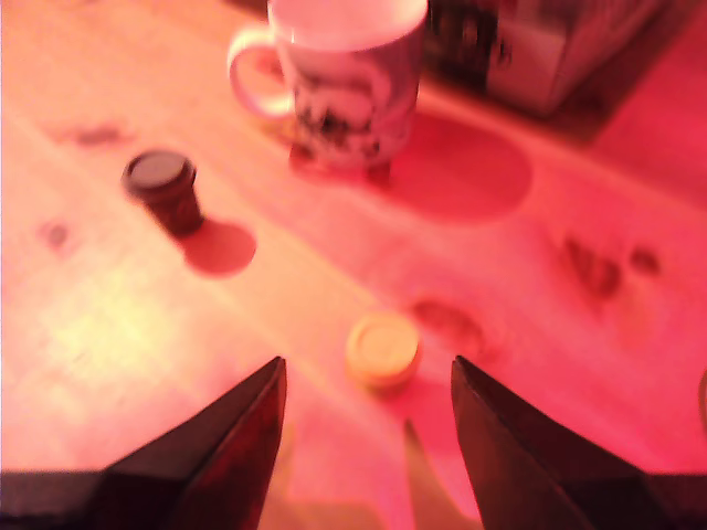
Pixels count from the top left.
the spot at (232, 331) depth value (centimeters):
24.9
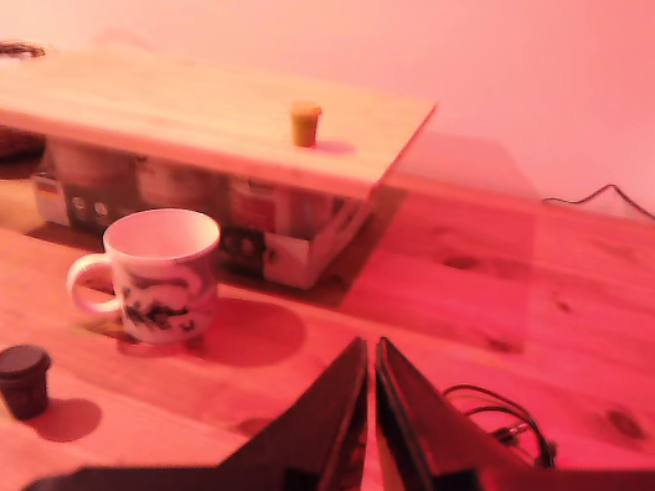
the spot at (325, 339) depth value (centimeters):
48.6
